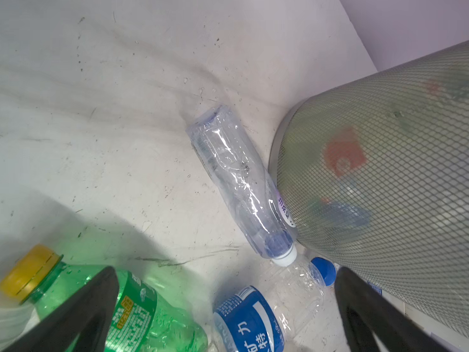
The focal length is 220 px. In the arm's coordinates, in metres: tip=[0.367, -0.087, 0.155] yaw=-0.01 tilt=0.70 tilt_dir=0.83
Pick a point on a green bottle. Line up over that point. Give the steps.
Green bottle: at (139, 310)
Where the gripper would land: (157, 216)
Error right in the image: about -0.023 m
Error up in the image: about -0.049 m
Image right, in the arm's axes = (cos(yaw), sin(yaw)) = (cos(-0.01), sin(-0.01)) = (1.000, -0.010)
Image up, in the arm's axes = (-sin(yaw), cos(yaw)) = (0.010, 1.000)
Move = error right * image right + error up * image up = -0.023 * (1.000, -0.010) + (-0.049) * (0.010, 1.000) = (-0.023, -0.049) m
Goal = tip + move = (0.367, -0.087) + (-0.023, -0.049) = (0.344, -0.136) m
Distance to move = sqrt((-0.023)^2 + (-0.049)^2) = 0.054 m
Already lined up (within 0.02 m)? 0.054 >= 0.02, so no
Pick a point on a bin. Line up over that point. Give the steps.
Bin: at (424, 167)
Where the gripper would land: (157, 216)
Error right in the image: about 0.131 m
Error up in the image: about 0.046 m
Image right, in the arm's axes = (cos(yaw), sin(yaw)) = (cos(-0.01), sin(-0.01)) = (1.000, -0.010)
Image up, in the arm's axes = (-sin(yaw), cos(yaw)) = (0.010, 1.000)
Move = error right * image right + error up * image up = 0.131 * (1.000, -0.010) + 0.046 * (0.010, 1.000) = (0.131, 0.045) m
Goal = tip + move = (0.367, -0.087) + (0.131, 0.045) = (0.498, -0.042) m
Distance to move = sqrt(0.131^2 + 0.045^2) = 0.139 m
Already lined up (within 0.02 m)? 0.139 >= 0.02, so no
